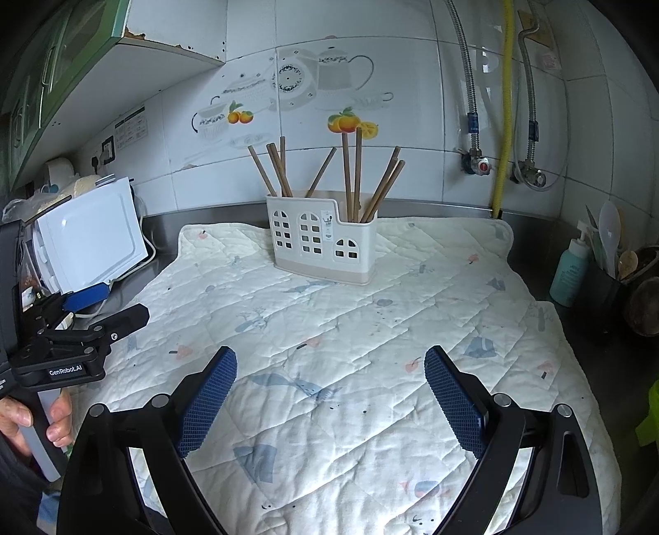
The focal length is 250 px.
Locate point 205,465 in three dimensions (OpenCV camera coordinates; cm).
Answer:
(-11.1, 16.8, 16.3)

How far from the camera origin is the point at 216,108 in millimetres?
440

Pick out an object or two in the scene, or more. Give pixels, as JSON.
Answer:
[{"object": "teal pump bottle", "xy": [570, 267]}]

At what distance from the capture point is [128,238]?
51.6 centimetres

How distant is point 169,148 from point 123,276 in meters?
0.36

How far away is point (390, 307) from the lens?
361 mm

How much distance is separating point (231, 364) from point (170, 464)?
0.06 m

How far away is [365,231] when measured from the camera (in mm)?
378

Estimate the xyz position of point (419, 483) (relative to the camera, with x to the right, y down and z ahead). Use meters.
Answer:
(0.074, 0.165, 0.146)

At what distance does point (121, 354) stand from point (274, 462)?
28.9 centimetres

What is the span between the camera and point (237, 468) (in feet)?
0.55

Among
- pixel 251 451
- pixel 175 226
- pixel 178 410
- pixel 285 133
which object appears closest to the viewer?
pixel 178 410

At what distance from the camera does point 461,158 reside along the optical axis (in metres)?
0.42

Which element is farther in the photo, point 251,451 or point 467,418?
point 251,451

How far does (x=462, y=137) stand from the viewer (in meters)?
0.39

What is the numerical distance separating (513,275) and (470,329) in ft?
0.74

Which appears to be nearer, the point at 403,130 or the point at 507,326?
the point at 507,326

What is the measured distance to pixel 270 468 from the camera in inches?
6.64
